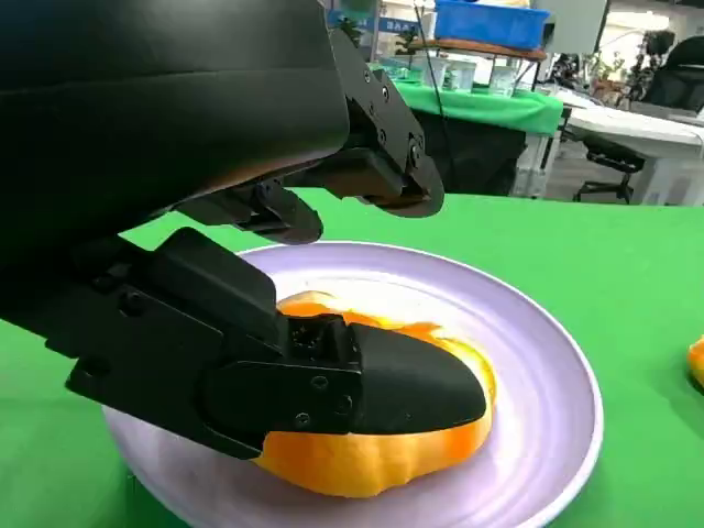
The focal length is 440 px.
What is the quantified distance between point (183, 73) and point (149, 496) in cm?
13.3

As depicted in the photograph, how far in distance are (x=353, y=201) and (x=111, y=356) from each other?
1.229ft

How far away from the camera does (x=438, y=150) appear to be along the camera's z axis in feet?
2.951

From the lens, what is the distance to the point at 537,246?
1.215 ft

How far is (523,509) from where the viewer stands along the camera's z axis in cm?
13.0

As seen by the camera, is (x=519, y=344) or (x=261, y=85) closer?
(x=261, y=85)

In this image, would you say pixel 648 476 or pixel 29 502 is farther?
pixel 648 476

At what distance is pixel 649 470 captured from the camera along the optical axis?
0.163m

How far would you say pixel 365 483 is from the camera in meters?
0.127

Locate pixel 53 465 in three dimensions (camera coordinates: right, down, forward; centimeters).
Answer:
(-10.2, 6.7, 14.3)

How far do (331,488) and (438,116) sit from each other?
84.5 centimetres

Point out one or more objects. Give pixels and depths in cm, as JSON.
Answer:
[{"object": "white desk", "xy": [642, 132], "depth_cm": 95.7}, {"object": "blue bin", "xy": [490, 21], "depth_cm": 89.9}]

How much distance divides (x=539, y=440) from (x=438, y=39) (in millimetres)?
1017

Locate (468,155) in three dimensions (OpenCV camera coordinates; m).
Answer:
(0.231, -0.232, 0.909)

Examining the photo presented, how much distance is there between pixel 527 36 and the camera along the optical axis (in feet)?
2.949

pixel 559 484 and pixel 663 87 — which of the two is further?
pixel 663 87

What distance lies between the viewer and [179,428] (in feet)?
0.281

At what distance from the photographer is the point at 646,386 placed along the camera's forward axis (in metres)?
0.210
